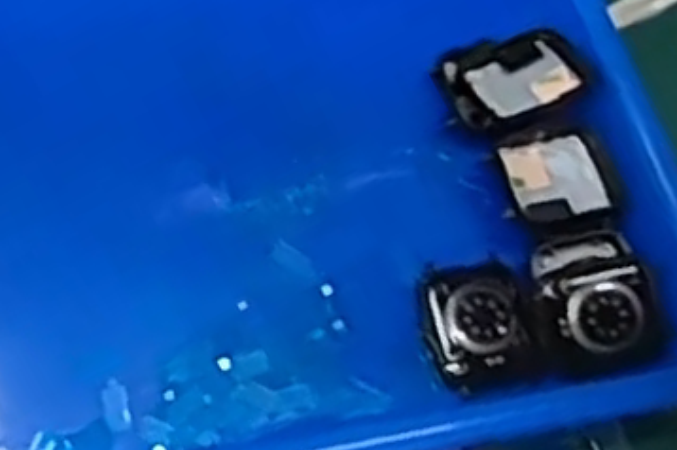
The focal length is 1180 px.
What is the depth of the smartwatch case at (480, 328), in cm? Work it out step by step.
Edges: (465, 268), (491, 386)
Physical size ≈ 4.1 cm
Size in the image = sqrt((491 - 465)^2 + (386 - 268)^2) = 121 px
Distance = focal length * physical size / size in the image = 1180 * 4.1 / 121 = 40.0 cm
